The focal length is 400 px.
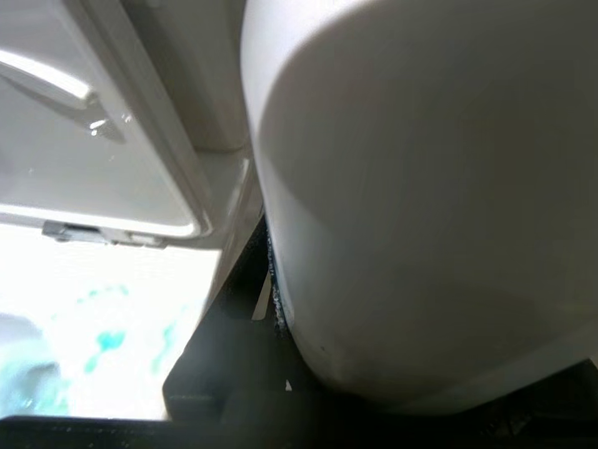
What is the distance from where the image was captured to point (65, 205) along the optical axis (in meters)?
0.301

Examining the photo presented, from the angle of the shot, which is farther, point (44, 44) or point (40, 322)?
point (40, 322)

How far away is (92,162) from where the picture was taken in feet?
0.803

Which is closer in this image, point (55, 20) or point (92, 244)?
point (55, 20)

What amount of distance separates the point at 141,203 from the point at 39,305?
0.483 ft

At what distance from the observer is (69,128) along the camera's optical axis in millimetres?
218

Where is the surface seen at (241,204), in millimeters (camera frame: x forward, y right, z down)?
(357, -49, -18)

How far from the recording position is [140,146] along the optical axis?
0.223 m

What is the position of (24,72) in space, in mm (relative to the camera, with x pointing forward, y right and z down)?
(186, -120, -67)

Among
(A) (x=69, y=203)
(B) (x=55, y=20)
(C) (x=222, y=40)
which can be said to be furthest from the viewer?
(A) (x=69, y=203)

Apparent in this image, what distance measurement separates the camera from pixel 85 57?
0.568 ft

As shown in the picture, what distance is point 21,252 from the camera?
0.357 metres

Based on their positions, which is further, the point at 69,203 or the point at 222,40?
the point at 69,203

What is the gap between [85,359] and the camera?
0.329 meters

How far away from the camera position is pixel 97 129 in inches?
8.49

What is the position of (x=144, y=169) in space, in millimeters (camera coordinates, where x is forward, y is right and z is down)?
(241, -89, -32)

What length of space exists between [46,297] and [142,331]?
3.39 inches

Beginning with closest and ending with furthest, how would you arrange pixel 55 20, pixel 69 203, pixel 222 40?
pixel 55 20, pixel 222 40, pixel 69 203

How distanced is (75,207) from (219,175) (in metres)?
0.106

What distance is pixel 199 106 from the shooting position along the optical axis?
26.0 centimetres

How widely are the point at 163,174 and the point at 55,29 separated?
9.2 cm

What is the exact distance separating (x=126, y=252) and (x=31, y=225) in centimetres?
8.3

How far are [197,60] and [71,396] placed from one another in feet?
0.883
